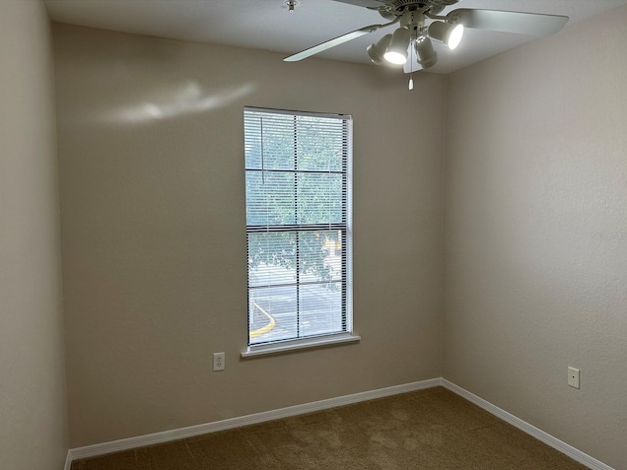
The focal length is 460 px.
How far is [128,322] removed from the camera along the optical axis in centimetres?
265

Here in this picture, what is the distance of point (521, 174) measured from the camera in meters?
2.84

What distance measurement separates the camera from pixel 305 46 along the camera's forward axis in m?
2.78

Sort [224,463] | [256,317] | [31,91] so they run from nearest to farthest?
[31,91], [224,463], [256,317]

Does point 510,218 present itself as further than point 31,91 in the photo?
Yes

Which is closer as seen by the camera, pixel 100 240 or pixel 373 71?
pixel 100 240

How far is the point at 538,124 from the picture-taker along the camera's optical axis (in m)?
2.72

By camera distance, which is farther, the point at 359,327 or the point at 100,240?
the point at 359,327

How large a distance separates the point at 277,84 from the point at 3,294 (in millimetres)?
2068

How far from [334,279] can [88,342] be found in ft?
5.13

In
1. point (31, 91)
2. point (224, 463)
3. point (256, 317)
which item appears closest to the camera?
point (31, 91)

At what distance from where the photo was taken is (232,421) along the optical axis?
2913 millimetres

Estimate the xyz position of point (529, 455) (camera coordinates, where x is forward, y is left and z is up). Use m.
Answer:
(2.58, -1.21, -1.23)

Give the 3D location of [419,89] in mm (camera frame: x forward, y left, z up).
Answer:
(3345, -765, 1053)

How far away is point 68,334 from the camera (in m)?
2.52

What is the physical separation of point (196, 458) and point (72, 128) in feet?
6.27

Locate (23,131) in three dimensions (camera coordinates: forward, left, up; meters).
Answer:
(1.62, 1.02, 0.36)

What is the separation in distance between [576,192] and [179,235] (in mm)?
2234

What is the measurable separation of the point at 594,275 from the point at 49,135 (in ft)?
9.28

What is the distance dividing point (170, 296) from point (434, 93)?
2320 mm

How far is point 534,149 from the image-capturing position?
9.02 feet

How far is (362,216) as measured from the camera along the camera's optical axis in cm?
321

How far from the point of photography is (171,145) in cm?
267
